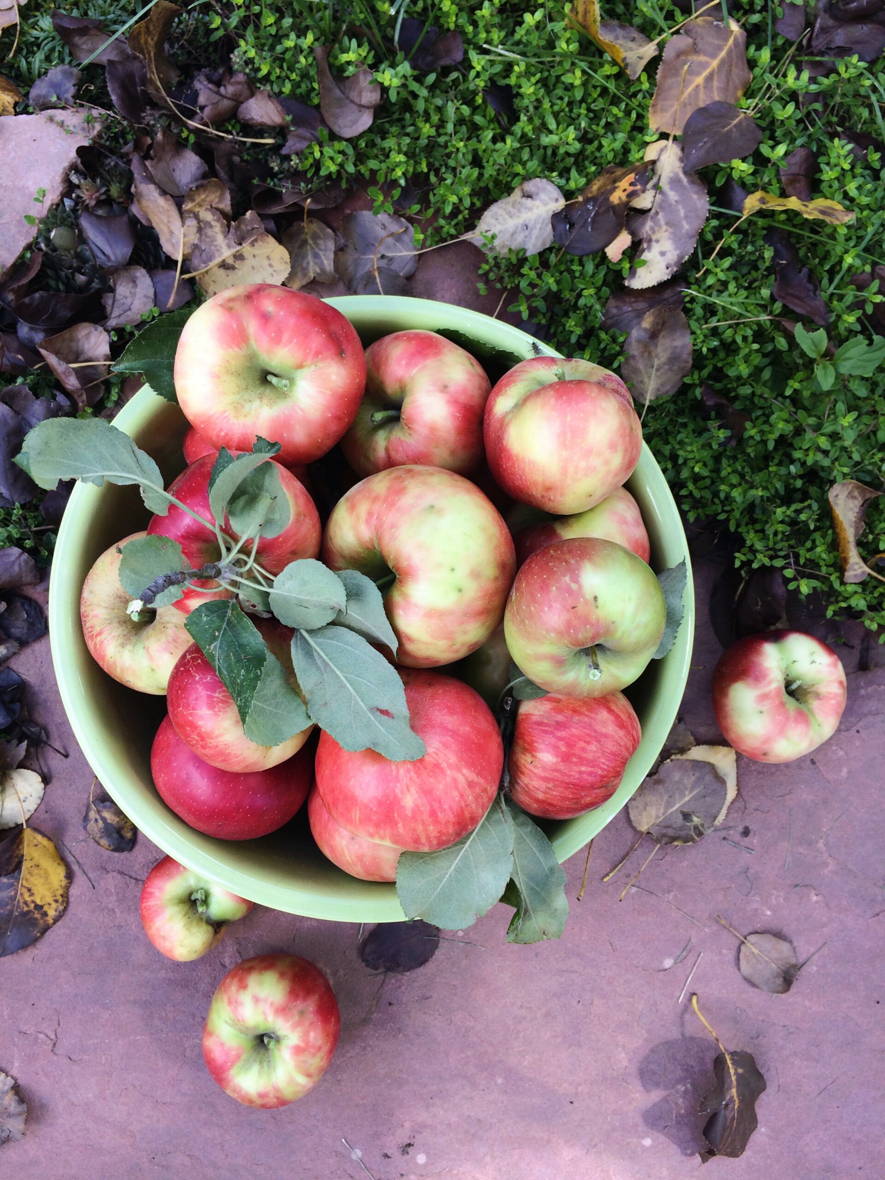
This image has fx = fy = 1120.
1. Find the difference in distance from the camera, the green bowl at x=139, y=715 versus the red apple at x=426, y=558.
(A) 10.4 centimetres
(B) 17.2 centimetres
(C) 28.5 centimetres
A
2. Give me the direct distance from the green leaf at x=90, y=458 to the bowl of apples at x=366, y=601.
(A) 11.9 centimetres
(B) 6.7 centimetres
A
3. How much distance separates the camera from the bowl of apples at x=366, y=601?
(A) 44.2 centimetres
(B) 28.0 centimetres
A
4. How far apart are the spot at pixel x=805, y=291 and the spot at pixel x=442, y=960 in real space, point to point?
(A) 41.4 centimetres
(B) 114.4 centimetres
(C) 81.5 centimetres
(D) 58.1 centimetres
A
5. what depth is the green leaf at x=90, y=458 at
(A) 16.8 centimetres
(B) 26.9 centimetres
(C) 43.0 centimetres
(D) 68.9 centimetres
C
6. Depth estimate for the curled dry leaf at x=667, y=217, please.
(A) 27.4 centimetres
(B) 58.0 centimetres
(C) 13.0 centimetres
B
7. How far from the curled dry leaf at x=667, y=217 is the red apple at x=426, y=558?
(A) 41.6 centimetres
(B) 67.5 centimetres
(C) 109.7 centimetres
(D) 25.6 centimetres
D
8. Please report the distance between the lens and the spot at pixel x=708, y=480.
(A) 60.9 centimetres
(B) 32.5 centimetres
(C) 17.4 centimetres
(D) 114.0 centimetres
A
